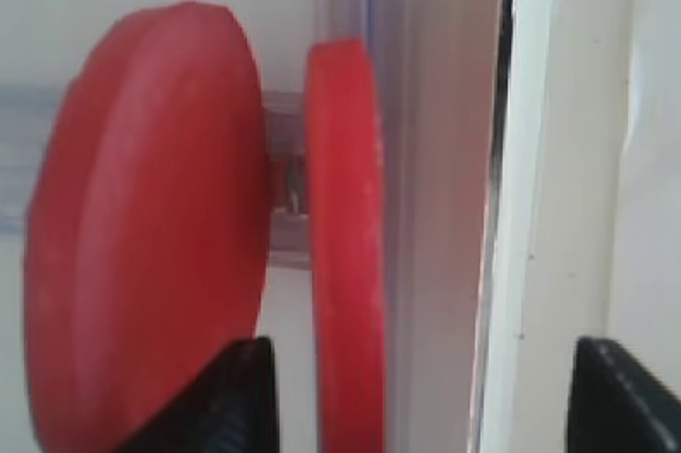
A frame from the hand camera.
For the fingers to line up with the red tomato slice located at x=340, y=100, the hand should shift 1 cm to the left.
